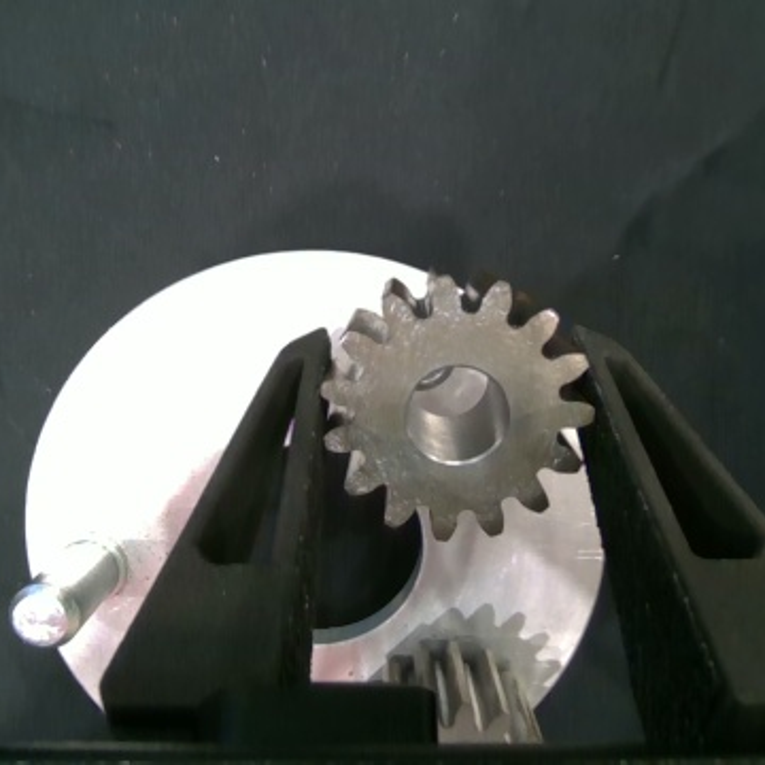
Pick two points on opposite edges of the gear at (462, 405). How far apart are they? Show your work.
Physical size ≈ 3.5 cm
Edge pixels: (335, 411), (571, 401)
Size in the image = √((571 - 335)² + (411 - 401)²) = 236 px
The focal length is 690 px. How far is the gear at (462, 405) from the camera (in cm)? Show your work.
Depth = focal length × physical size / size in the image = 690 × 3.5 / 236 = 10.2 cm
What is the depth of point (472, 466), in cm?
10.5
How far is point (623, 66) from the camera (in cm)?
15.5
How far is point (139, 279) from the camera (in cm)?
16.3
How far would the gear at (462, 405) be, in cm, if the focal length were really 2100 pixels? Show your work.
Depth = focal length × physical size / size in the image = 2100 × 3.5 / 236 = 31.1 cm
